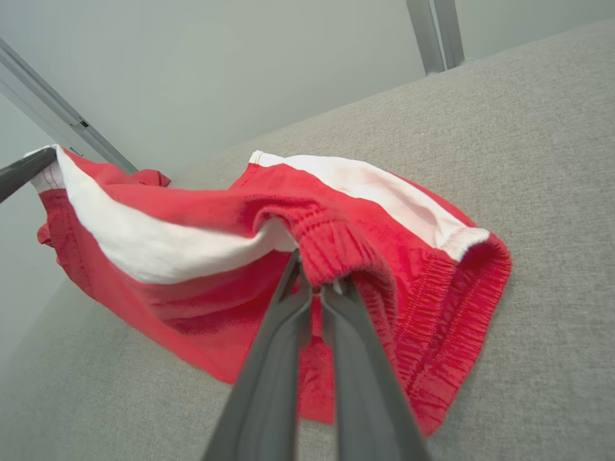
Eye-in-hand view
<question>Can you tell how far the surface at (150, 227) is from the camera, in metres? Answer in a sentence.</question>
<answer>I'd say 0.136 m.</answer>
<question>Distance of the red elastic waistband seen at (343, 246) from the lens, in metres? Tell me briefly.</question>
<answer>Somewhere near 0.091 m.</answer>
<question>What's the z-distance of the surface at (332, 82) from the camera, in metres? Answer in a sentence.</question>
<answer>It's roughly 0.693 m from the lens.</answer>
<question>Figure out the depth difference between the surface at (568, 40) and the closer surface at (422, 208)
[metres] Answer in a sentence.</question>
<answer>I'd say 0.087 m.</answer>
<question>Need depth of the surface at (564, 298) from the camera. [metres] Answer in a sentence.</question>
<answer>The camera is 0.149 m from the surface at (564, 298).</answer>
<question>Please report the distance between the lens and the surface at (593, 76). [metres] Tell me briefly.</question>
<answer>Somewhere near 0.232 m.</answer>
